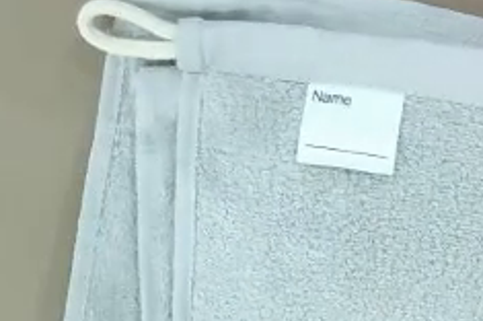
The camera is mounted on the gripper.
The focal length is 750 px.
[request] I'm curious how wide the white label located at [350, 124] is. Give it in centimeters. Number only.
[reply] 3.1
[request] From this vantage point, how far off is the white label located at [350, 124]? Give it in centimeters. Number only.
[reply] 23.5
